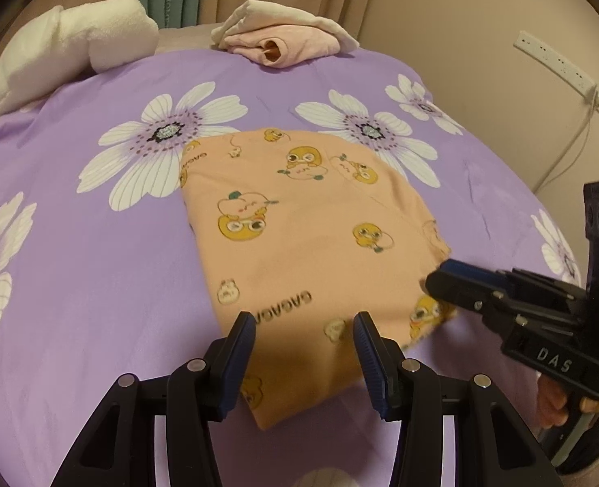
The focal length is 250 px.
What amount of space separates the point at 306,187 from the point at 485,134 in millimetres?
986

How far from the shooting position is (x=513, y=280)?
0.127m

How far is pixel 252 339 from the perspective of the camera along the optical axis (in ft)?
0.353

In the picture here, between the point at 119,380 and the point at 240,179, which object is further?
the point at 240,179

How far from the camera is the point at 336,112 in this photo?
1.153ft

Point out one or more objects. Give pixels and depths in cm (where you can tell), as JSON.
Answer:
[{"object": "folded orange garment", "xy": [309, 235], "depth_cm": 16.0}, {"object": "purple flowered bedspread", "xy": [86, 268]}, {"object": "rolled white towel", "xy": [78, 60]}, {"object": "power strip", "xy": [560, 65]}]

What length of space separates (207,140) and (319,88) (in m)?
0.272

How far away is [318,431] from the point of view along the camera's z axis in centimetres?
10.9

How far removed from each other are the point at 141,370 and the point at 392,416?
136mm

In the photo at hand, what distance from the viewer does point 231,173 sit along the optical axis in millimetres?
196

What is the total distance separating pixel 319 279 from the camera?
0.138m

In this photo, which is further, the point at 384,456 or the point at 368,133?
the point at 368,133

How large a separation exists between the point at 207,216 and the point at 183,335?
81mm

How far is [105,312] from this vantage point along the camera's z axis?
131 mm

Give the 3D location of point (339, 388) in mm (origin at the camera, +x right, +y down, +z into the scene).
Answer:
(21, 78, 118)

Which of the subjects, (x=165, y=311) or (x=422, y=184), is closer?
(x=165, y=311)

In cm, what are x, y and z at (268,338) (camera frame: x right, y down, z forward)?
(-1.6, 4.8, 12.1)

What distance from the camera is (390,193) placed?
0.208 m
